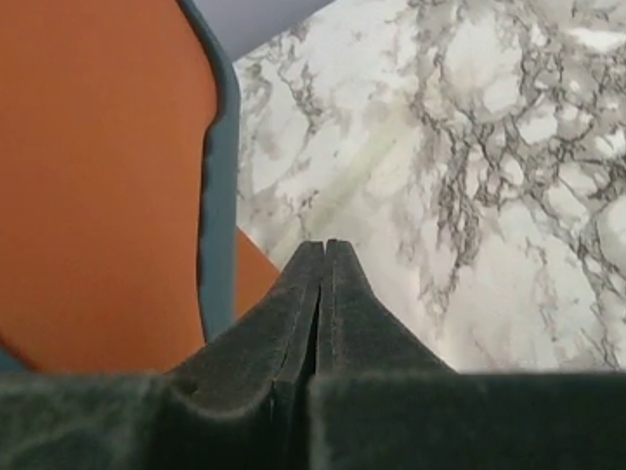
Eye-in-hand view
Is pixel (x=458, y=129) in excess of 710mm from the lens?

No

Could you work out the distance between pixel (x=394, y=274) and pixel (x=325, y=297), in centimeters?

25.0cm

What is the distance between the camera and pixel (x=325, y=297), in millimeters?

110mm

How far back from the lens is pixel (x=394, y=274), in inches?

14.0in

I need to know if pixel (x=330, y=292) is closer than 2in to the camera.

No

